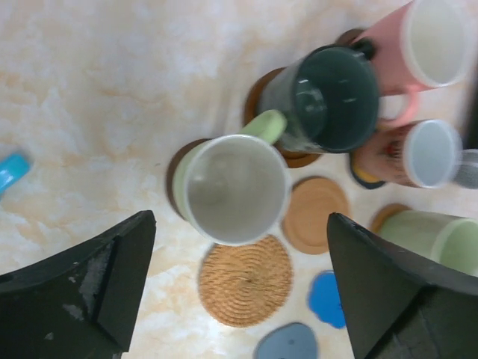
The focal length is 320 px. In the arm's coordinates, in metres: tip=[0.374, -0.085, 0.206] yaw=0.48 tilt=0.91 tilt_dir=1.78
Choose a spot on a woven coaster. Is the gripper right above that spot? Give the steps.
Woven coaster: at (245, 282)
Going straight down, the gripper lands at: (177, 197)
Error right in the picture ≈ 0.073 m
Error up in the picture ≈ -0.093 m
Picture right, in the arm's axes = (cos(yaw), sin(yaw)) = (cos(0.48), sin(0.48)) = (0.887, 0.462)
Picture up, in the arm's axes = (-sin(yaw), cos(yaw)) = (-0.462, 0.887)
Move = error right * picture right + error up * picture up = 0.073 * (0.887, 0.462) + (-0.093) * (-0.462, 0.887) = (0.108, -0.049) m
Goal = tip + move = (0.374, -0.085) + (0.108, -0.049) = (0.482, -0.134) m
Distance to move = sqrt(0.108^2 + (-0.049)^2) = 0.119 m
Lined up (within 0.02 m)? 0.119 >= 0.02, so no
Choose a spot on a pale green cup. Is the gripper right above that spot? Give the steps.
Pale green cup: at (451, 250)
Going straight down, the gripper lands at: (177, 197)
Error right in the picture ≈ 0.311 m
Error up in the picture ≈ -0.064 m
Picture right, in the arm's axes = (cos(yaw), sin(yaw)) = (cos(0.48), sin(0.48)) = (0.887, 0.462)
Picture up, in the arm's axes = (-sin(yaw), cos(yaw)) = (-0.462, 0.887)
Move = error right * picture right + error up * picture up = 0.311 * (0.887, 0.462) + (-0.064) * (-0.462, 0.887) = (0.305, 0.087) m
Goal = tip + move = (0.374, -0.085) + (0.305, 0.087) = (0.679, 0.002) m
Distance to move = sqrt(0.305^2 + 0.087^2) = 0.317 m
Lined up (within 0.02 m)? 0.317 >= 0.02, so no
